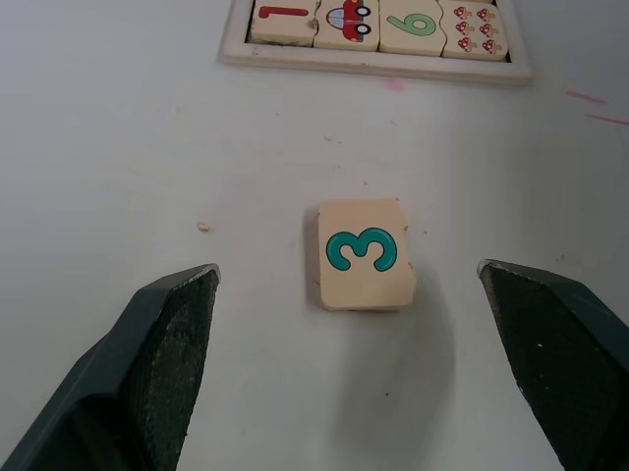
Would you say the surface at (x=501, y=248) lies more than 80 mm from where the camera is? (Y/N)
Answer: Y
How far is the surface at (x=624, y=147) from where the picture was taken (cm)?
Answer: about 14.4 cm
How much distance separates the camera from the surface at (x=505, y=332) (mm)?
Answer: about 89 mm
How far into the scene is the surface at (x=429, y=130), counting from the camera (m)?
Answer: about 0.143 m
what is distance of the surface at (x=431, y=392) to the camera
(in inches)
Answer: about 4.0 in
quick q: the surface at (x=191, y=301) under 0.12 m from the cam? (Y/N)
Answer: Y
